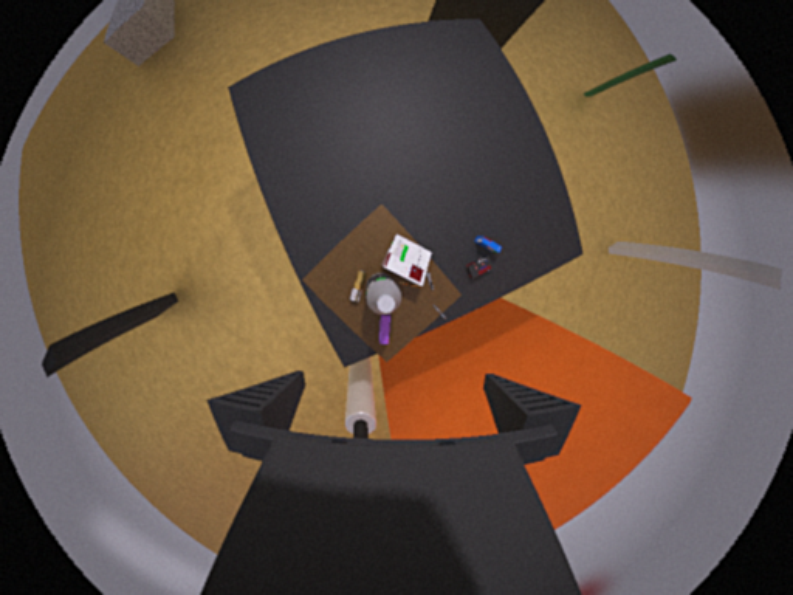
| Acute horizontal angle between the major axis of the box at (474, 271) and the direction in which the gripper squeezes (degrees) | 27 |
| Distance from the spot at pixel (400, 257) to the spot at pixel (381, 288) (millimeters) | 119 |
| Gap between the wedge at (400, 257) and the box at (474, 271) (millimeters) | 95 |
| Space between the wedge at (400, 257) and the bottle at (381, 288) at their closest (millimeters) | 17 |
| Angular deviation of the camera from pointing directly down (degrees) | 15 |
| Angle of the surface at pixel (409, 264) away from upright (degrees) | 51 |
